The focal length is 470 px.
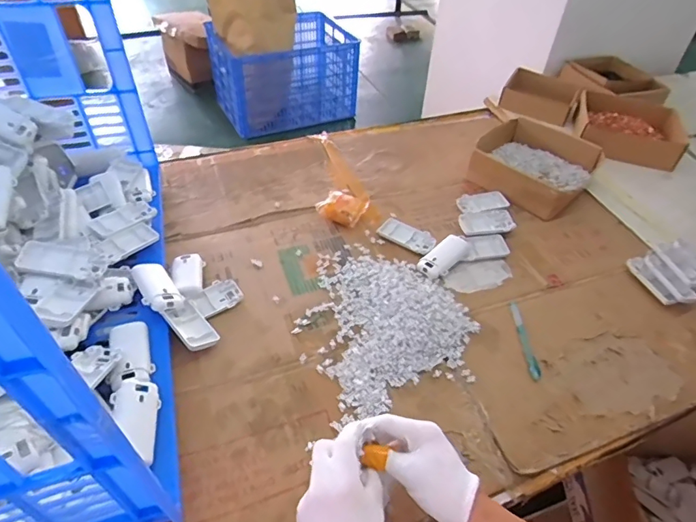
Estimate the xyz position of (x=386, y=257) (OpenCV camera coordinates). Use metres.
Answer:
(0.062, -0.006, 0.742)

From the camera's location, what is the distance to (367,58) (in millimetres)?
2501

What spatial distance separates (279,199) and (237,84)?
4.247 ft

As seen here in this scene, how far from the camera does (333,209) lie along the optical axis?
0.78 m

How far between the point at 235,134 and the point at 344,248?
1.54 meters

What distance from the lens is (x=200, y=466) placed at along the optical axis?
1.737 ft

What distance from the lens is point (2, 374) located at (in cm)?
26.4

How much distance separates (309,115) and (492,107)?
4.013 ft

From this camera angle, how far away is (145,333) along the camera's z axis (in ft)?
1.98

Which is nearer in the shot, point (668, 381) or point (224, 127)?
point (668, 381)

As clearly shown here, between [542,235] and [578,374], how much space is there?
0.26 metres

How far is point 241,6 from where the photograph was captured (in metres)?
1.76

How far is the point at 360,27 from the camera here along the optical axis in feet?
8.56

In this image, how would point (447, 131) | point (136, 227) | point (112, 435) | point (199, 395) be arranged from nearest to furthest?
point (112, 435) → point (199, 395) → point (136, 227) → point (447, 131)

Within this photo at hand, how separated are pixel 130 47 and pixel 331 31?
3.485ft

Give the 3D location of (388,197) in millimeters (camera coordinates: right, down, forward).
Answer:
(72, -113, 828)

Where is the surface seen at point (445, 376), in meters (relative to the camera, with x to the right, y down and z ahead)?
(0.128, 0.151, 0.607)

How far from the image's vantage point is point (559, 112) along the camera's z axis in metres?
0.98

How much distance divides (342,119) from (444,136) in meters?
1.26

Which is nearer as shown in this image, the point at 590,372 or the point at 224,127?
the point at 590,372

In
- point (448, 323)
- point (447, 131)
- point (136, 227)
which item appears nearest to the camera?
point (448, 323)

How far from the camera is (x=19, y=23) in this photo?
0.67 m

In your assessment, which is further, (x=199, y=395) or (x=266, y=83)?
(x=266, y=83)
